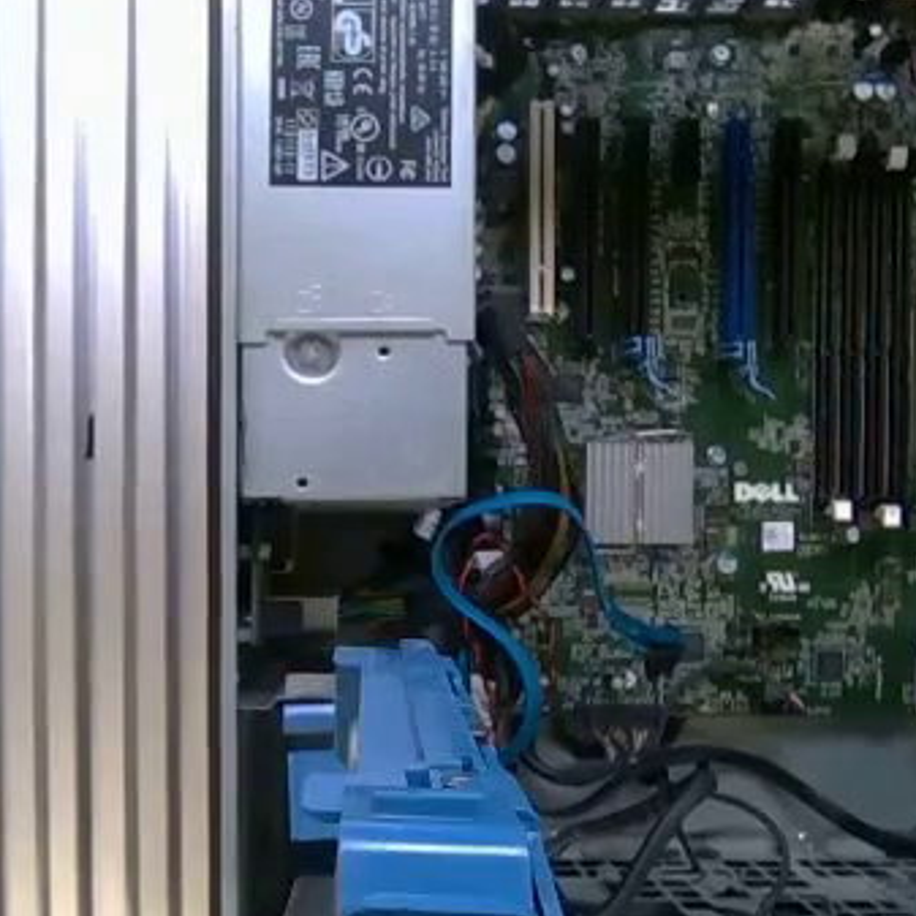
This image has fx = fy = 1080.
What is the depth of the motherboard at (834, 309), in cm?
44.3
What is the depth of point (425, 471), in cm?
29.8
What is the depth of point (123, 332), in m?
0.46
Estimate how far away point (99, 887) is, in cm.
46.2
